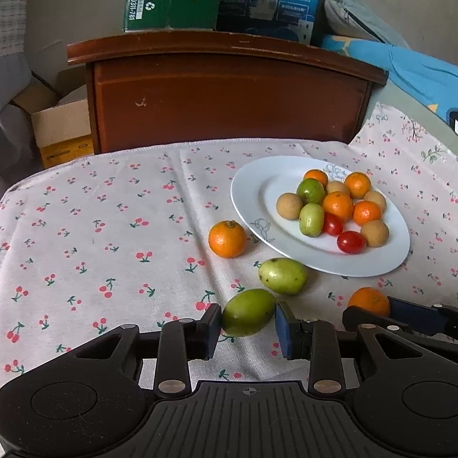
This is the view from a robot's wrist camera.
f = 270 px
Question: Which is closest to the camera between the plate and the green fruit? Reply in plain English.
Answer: The green fruit is the nearer one.

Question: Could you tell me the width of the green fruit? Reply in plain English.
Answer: roughly 24 millimeters

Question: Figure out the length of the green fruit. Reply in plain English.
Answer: Roughly 34 millimeters at its longest.

